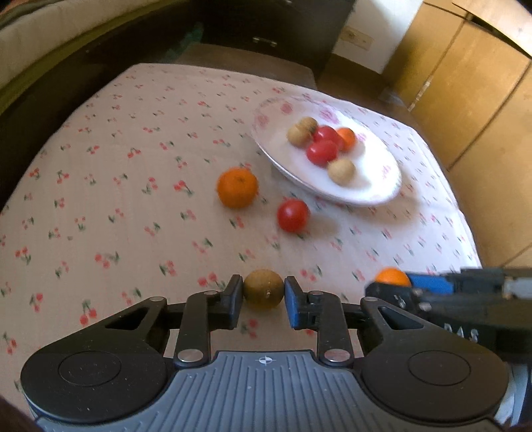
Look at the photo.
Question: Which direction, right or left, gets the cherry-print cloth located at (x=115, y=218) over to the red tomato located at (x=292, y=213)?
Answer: right

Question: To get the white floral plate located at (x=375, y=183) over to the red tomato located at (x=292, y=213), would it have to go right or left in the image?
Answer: left

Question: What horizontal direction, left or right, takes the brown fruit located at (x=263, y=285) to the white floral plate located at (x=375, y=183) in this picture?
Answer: right

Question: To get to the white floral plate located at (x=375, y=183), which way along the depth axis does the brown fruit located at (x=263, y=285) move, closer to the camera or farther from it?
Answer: farther

